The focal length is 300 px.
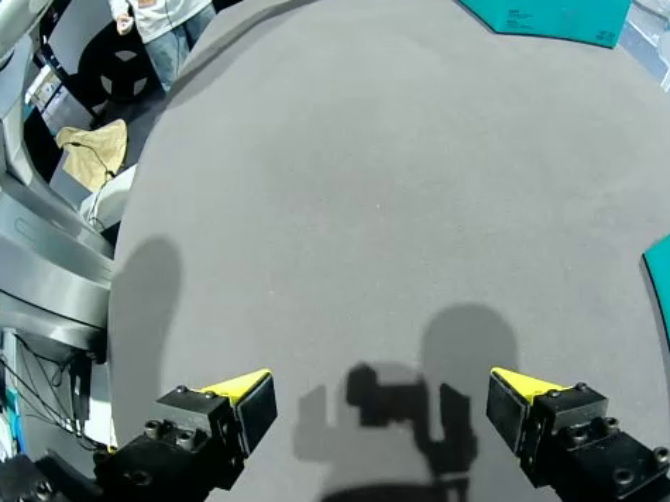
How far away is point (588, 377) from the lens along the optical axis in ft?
0.507

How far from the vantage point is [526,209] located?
8.78 inches

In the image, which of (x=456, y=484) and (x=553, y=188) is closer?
(x=456, y=484)

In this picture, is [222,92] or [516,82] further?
[222,92]

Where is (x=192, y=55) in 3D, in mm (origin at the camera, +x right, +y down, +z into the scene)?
(-369, -475, 556)

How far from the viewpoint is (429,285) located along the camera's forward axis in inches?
8.69

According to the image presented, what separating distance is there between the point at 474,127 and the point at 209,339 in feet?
1.102

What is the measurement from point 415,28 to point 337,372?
0.504m

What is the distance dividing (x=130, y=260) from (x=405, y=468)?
38.0 cm

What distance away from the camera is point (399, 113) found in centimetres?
30.0

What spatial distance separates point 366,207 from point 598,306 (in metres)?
0.225

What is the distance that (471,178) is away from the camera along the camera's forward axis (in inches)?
9.76

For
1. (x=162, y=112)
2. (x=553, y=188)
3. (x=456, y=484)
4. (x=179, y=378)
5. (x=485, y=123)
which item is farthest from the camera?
(x=162, y=112)

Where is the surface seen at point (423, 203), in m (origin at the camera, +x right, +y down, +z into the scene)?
(0.076, -0.042, 0.249)

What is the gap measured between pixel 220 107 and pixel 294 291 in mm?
324

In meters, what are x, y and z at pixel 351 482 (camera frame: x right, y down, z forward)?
(0.005, 0.173, 0.175)

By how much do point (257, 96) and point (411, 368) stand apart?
39.4 centimetres

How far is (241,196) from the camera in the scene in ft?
1.002

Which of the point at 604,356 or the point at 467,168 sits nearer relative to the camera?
the point at 604,356

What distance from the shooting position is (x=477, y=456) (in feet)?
0.524

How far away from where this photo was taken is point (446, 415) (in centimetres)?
17.9

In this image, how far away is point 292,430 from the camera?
202 millimetres

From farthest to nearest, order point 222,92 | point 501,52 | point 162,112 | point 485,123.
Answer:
point 162,112 → point 222,92 → point 501,52 → point 485,123
